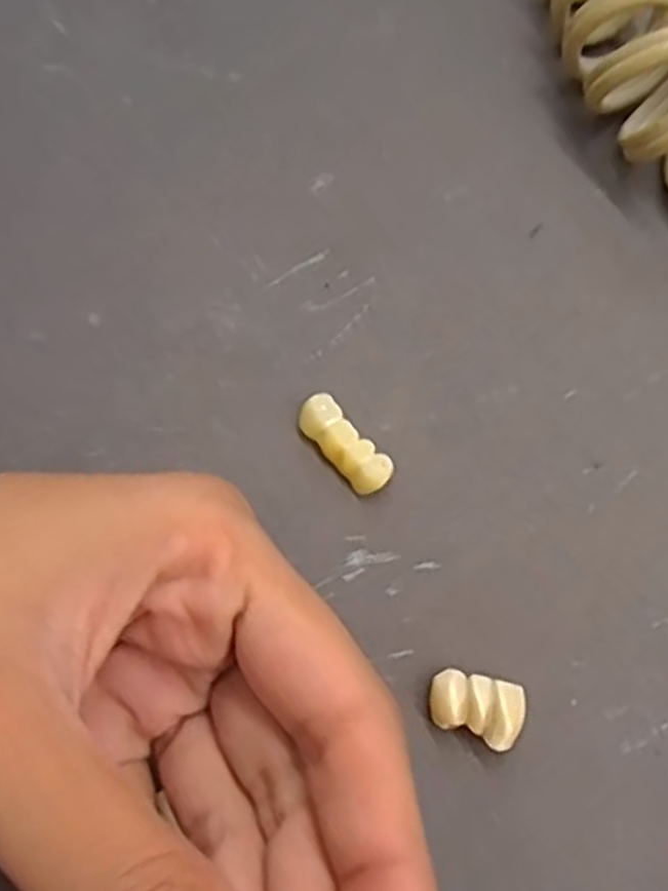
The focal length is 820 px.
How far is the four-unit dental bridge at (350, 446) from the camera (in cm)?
20.2
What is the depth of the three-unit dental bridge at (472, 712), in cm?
18.0
